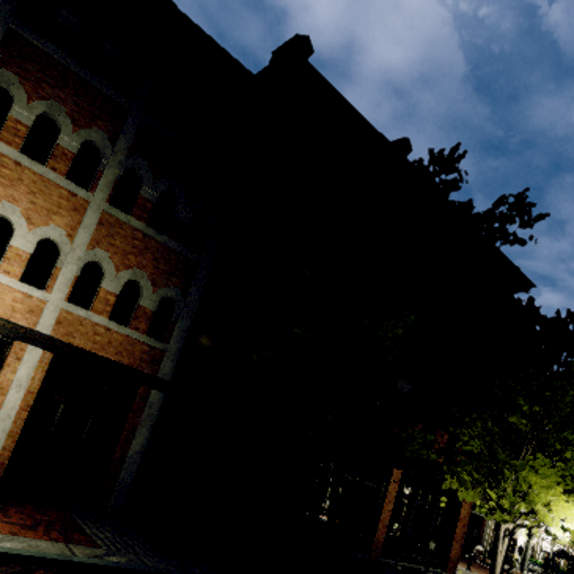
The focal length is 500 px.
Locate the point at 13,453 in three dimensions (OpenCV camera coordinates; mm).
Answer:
(-5919, 3658, 10506)

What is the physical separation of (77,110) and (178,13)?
3651 mm

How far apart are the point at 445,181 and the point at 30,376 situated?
430 inches

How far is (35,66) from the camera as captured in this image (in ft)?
38.0

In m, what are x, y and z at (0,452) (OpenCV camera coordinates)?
(-6.04, 3.54, 10.26)

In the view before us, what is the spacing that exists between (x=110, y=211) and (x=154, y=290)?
207cm

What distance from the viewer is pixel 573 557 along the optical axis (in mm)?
33506

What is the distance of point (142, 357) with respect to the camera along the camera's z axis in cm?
1232

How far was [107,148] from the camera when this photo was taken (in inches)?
485

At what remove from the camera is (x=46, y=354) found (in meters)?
11.0

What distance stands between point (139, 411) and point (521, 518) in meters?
12.9

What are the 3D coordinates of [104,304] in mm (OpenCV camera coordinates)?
(-4280, 500, 11918)

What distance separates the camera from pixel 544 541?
37732mm

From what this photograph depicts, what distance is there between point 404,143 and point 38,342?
13874mm

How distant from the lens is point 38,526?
8.52 metres

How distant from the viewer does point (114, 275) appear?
12.1 m

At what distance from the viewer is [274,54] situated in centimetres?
1697
